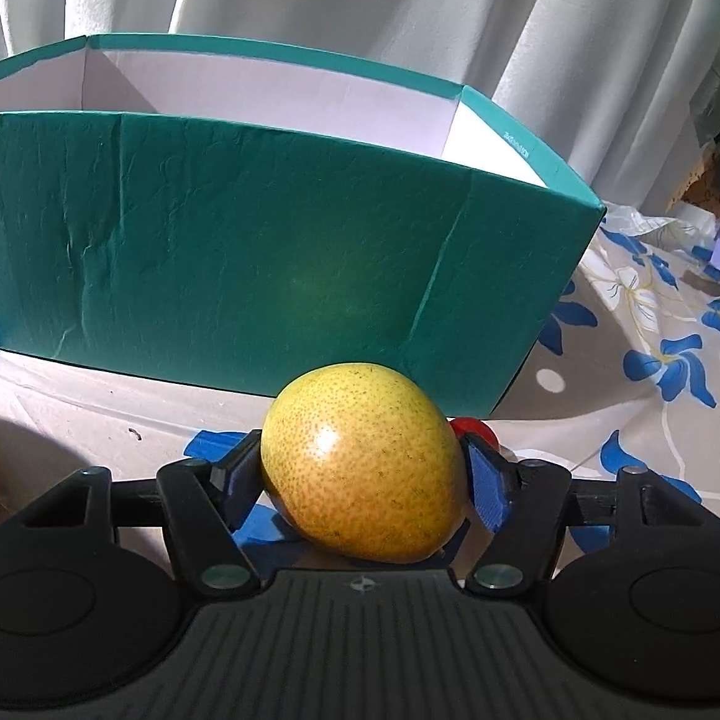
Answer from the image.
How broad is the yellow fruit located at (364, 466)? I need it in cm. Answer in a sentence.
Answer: Edge to edge, the yellow fruit located at (364, 466) spans 5.2 cm.
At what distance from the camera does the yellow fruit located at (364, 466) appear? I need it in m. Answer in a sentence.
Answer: From the viewpoint of this photo, the yellow fruit located at (364, 466) is 0.104 m away.
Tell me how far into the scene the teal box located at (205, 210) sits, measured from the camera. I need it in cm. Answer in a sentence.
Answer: The camera sees the teal box located at (205, 210) at a depth of 12.9 cm.
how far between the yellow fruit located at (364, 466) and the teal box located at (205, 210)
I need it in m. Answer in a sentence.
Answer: The real-world distance between the yellow fruit located at (364, 466) and the teal box located at (205, 210) is approximately 0.085 m.
